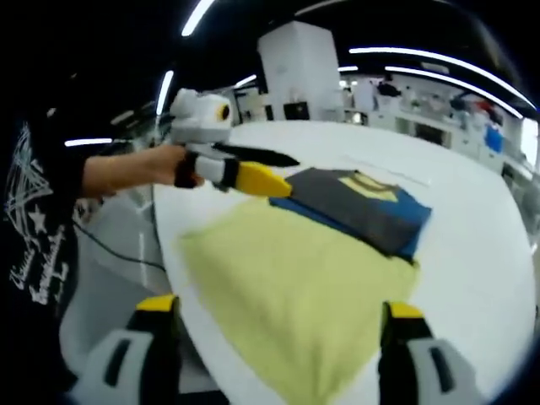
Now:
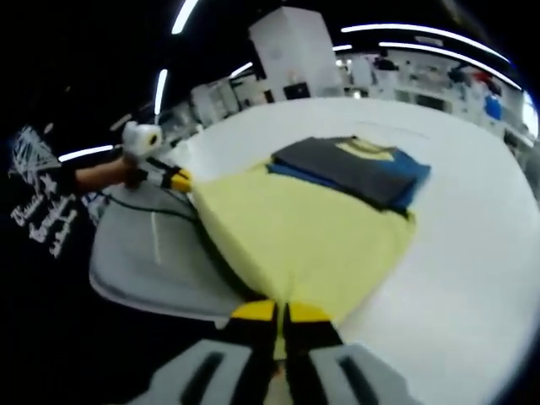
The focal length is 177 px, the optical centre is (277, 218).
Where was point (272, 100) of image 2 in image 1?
[272, 117]
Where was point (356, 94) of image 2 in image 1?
[356, 117]
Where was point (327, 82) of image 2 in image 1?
[328, 103]
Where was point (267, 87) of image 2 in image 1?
[267, 102]
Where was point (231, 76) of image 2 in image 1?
[236, 86]
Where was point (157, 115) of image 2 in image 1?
[158, 115]
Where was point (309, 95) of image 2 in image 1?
[308, 117]
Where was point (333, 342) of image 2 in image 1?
on the gripper
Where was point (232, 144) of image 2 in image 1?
hidden
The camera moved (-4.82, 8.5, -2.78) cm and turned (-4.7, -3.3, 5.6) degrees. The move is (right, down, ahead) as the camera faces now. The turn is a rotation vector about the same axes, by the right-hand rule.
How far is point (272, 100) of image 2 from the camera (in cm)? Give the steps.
Match in image 1: (272, 117)
Lens distortion: too large to triangulate
Depth by eye: about 294.0 cm
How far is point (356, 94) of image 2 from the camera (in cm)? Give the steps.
Match in image 1: (356, 117)
Lens distortion: too large to triangulate
Depth by eye: about 264.7 cm
